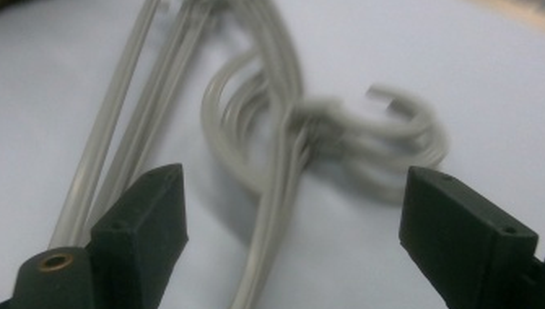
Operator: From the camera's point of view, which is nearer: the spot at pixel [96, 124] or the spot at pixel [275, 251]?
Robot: The spot at pixel [275, 251]
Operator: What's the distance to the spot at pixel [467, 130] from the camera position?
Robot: About 25.9 centimetres
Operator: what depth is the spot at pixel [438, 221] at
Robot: About 8.7 centimetres
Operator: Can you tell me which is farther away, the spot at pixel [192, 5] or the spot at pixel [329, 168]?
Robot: The spot at pixel [192, 5]
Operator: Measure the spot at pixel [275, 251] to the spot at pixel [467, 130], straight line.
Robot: About 17.2 centimetres
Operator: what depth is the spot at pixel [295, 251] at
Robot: About 19.1 centimetres
